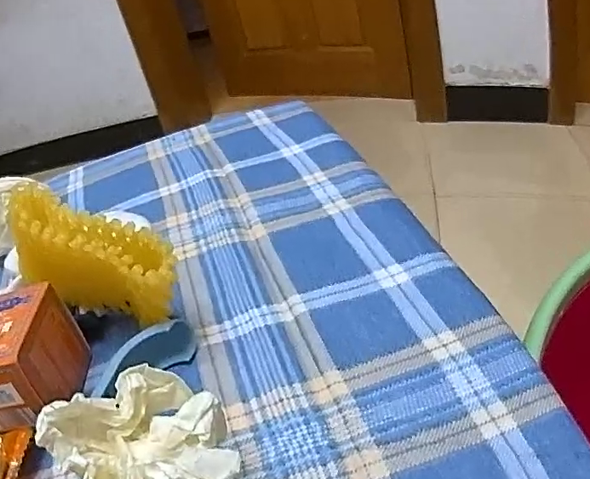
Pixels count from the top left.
depth at the spot at (483, 347): 187 mm
depth at the spot at (249, 232): 279 mm
depth order the spot at (256, 14) vs the spot at (281, 208) - farther: the spot at (256, 14)
farther from viewpoint the spot at (559, 258) vs the spot at (442, 109): the spot at (442, 109)
the spot at (332, 7) distance from viewpoint: 1781 mm
